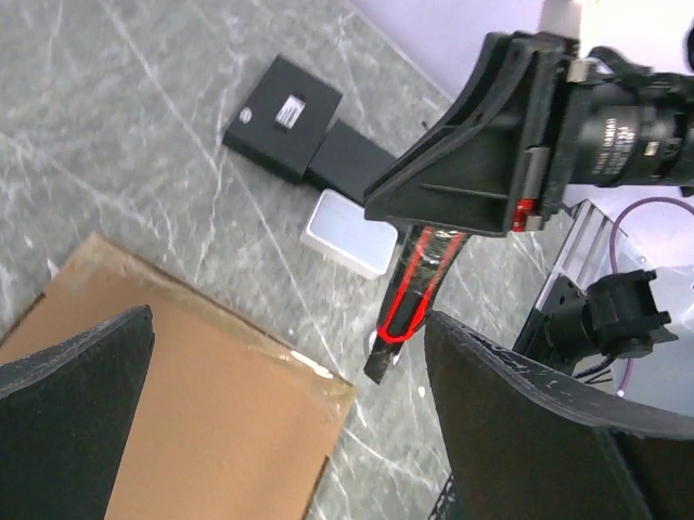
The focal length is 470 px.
### Compute the norm of the vector from the point at column 200, row 258 to the point at column 50, row 272. Measure in centimetres.
Estimated: 13.6 cm.

### distance camera the point at column 384, row 202
Measure in centimetres.
27.6 cm, roughly.

### Give an estimate of the distance between the point at column 384, row 202 and the point at column 269, row 314. Measure in centimetres.
Roughly 24.0 cm.

### Tell me the distance from the camera to the point at column 50, row 272. Measure in centimetres.
Roughly 39.5 cm.

### Which sits in front relative to the camera, the point at column 553, row 117 or the point at column 112, row 146?
The point at column 553, row 117, it seems.

### distance camera the point at column 286, row 280
Measure in centimetres.
It's about 49.9 cm away.

### What's the distance from my viewpoint to the point at column 269, row 314, in centimetres?
The point at column 269, row 314 sits about 47.5 cm away.

